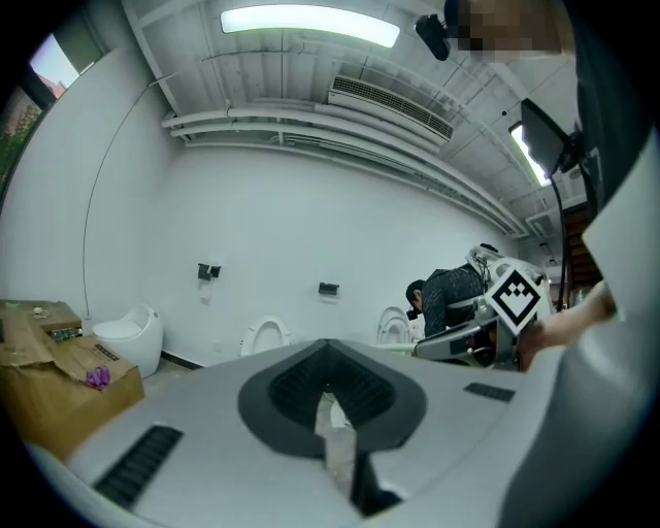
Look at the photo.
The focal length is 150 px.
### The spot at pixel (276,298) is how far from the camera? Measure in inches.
54.1 in

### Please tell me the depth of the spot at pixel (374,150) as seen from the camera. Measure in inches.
56.3 in

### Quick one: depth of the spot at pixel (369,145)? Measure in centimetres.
139.7 cm

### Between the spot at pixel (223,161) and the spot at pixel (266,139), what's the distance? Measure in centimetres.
57.4 cm

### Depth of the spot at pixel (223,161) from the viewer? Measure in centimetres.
142.8 cm

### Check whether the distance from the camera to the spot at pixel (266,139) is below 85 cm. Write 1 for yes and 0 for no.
0

